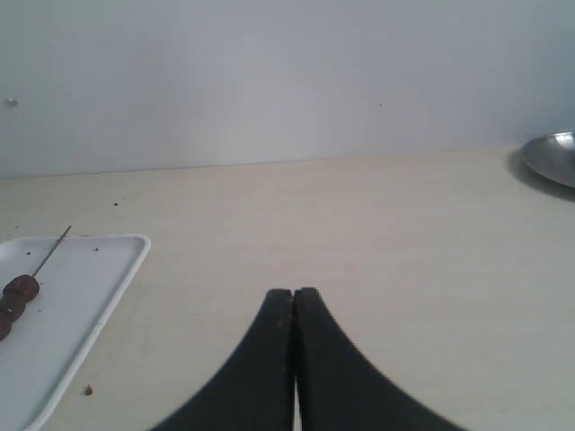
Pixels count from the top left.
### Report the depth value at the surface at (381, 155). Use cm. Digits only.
67.3

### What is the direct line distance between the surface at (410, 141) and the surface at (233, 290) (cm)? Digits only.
36.2

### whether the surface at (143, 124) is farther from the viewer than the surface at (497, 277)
yep

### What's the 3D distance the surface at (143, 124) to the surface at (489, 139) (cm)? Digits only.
49.9

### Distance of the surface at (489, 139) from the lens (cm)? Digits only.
64.1

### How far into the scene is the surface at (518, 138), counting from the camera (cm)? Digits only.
64.0

